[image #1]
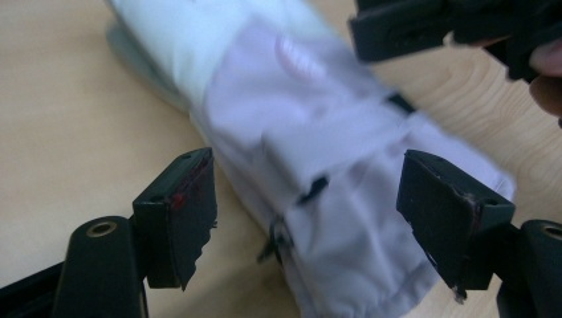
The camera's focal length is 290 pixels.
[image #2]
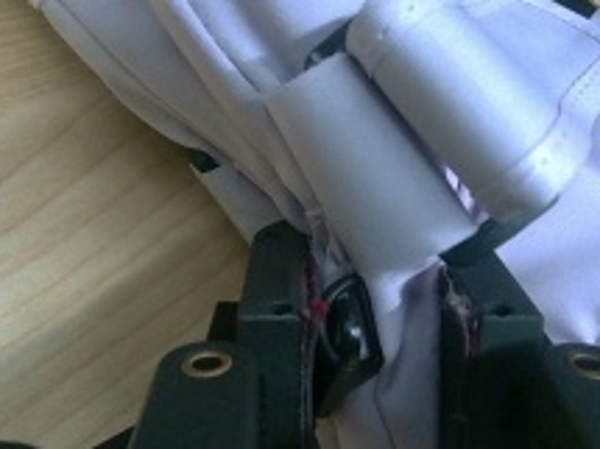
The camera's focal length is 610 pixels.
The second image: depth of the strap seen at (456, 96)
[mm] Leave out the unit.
73

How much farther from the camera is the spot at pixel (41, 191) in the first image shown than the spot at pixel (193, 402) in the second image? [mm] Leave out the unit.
82

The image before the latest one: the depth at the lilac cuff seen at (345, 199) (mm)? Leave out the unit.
103

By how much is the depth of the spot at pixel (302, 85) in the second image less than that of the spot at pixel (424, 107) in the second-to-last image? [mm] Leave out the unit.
179

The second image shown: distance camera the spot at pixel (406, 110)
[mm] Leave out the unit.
77

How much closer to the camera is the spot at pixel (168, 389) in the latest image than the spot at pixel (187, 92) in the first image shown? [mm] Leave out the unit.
65

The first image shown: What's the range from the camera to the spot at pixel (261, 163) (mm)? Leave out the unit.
107

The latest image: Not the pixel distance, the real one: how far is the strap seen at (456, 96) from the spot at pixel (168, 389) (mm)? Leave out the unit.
48

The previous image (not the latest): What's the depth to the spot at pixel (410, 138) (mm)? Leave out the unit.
118

